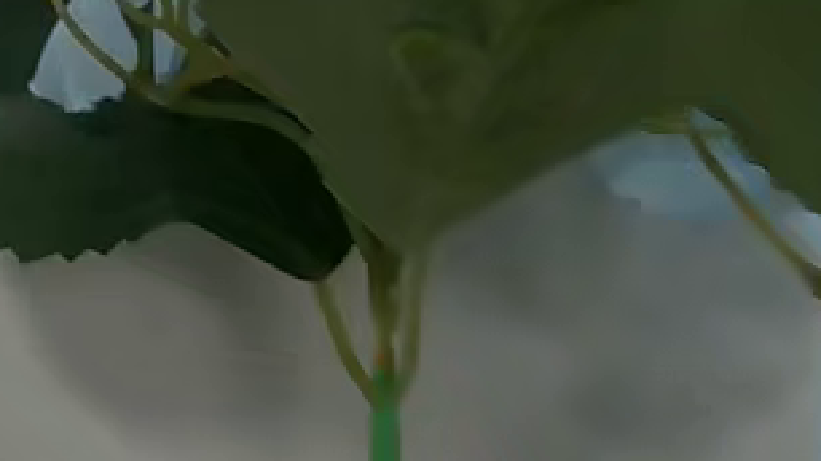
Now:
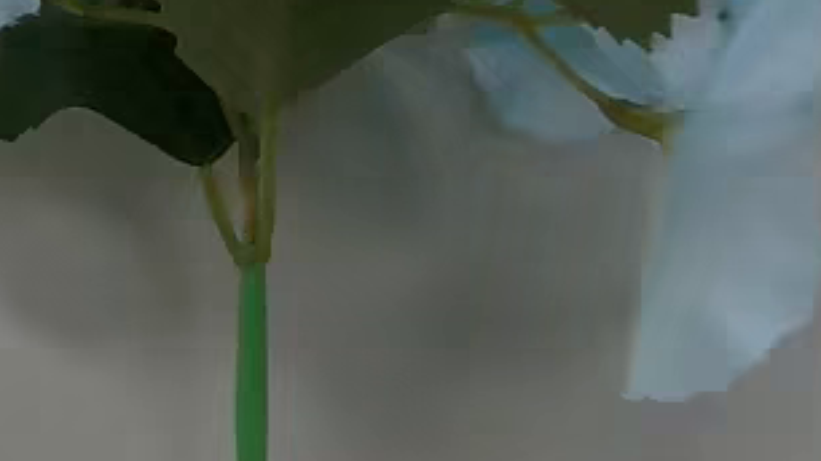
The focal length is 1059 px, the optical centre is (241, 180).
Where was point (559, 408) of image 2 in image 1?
out of view
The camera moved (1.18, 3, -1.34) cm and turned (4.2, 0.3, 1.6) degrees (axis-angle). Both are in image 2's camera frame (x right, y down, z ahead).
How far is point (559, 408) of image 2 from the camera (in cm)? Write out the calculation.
Same point in image 1: out of view, so can't triangulate
Estimated depth ≈ 16.8 cm
